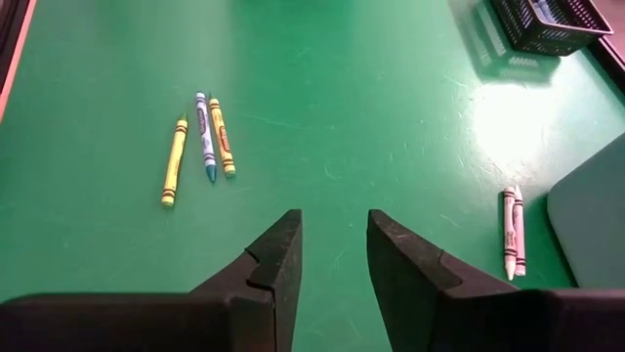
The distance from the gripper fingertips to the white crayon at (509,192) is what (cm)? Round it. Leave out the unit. 27
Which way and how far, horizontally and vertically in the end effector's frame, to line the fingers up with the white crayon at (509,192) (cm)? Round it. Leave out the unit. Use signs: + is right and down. 18, 7
